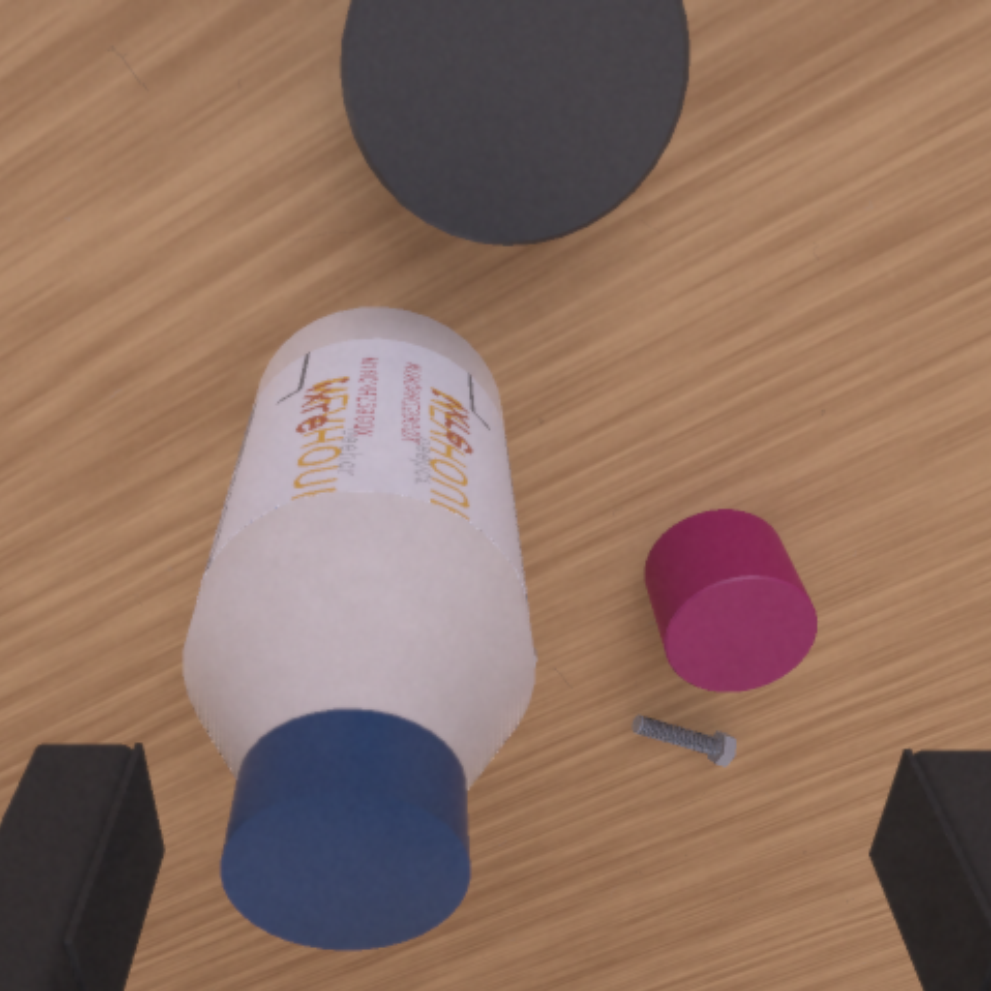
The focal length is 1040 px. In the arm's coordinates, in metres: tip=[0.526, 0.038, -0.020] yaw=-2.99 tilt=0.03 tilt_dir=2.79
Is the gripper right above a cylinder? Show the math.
Cylinder: pixel (729, 601)
Going straight down, the gripper lands at: (514, 729)
Offset right in the picture ~ 0.050 m
Offset up in the picture ~ -0.019 m (measured in the arm's xy plane; from this camera angle, the point appears above the landing spot)
Picture right, in the arm's axes = (cos(yaw), sin(yaw)) = (cos(-2.99), sin(-2.99)) = (-0.989, -0.151)
Picture up, in the arm's axes = (-sin(yaw), cos(yaw)) = (0.151, -0.989)
Move = offset right * picture right + offset up * picture up = 0.050 * (-0.989, -0.151) + (-0.019) * (0.151, -0.989) = (-0.052, 0.011) m
New position = tip + move = (0.526, 0.038) + (-0.052, 0.011) = (0.474, 0.049) m
Length of the move = sqrt((-0.052)**2 + 0.011**2) = 0.053 m
Lined up (within 0.02 m)? 0.053 >= 0.02, so no
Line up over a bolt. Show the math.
Bolt: pixel (689, 739)
Going straight down, the gripper lands at: (514, 729)
Offset right in the picture ~ 0.055 m
Offset up in the picture ~ -0.080 m
Picture right, in the arm's axes = (cos(yaw), sin(yaw)) = (cos(-2.99), sin(-2.99)) = (-0.989, -0.151)
Picture up, in the arm's axes = (-sin(yaw), cos(yaw)) = (0.151, -0.989)
Move = offset right * picture right + offset up * picture up = 0.055 * (-0.989, -0.151) + (-0.080) * (0.151, -0.989) = (-0.066, 0.071) m
New position = tip + move = (0.526, 0.038) + (-0.066, 0.071) = (0.460, 0.109) m
Length of the move = sqrt((-0.066)**2 + 0.071**2) = 0.097 m
Lined up to begin with (within 0.02 m)? 0.097 >= 0.02, so no
